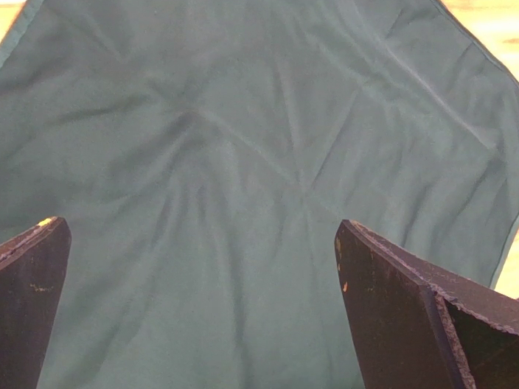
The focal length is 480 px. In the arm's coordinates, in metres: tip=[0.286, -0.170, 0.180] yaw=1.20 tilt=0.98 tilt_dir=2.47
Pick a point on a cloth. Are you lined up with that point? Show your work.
Cloth: pixel (238, 93)
Where the gripper would land, going straight down: (94, 209)
Gap right in the image ≈ 0.101 m
Gap up in the image ≈ 0.083 m
Image right, in the arm's axes = (cos(yaw), sin(yaw)) = (cos(1.20), sin(1.20)) = (0.362, 0.932)
Image up, in the arm's axes = (-sin(yaw), cos(yaw)) = (-0.932, 0.362)
Move = gap right × image right + gap up × image up = 0.101 × (0.362, 0.932) + 0.083 × (-0.932, 0.362) = (-0.041, 0.124) m
Target = tip + move = (0.286, -0.170) + (-0.041, 0.124) = (0.245, -0.046) m
Length of the move = √((-0.041)² + 0.124²) = 0.131 m
Lined up (within 0.02 m)? 0.131 ≥ 0.02, so no
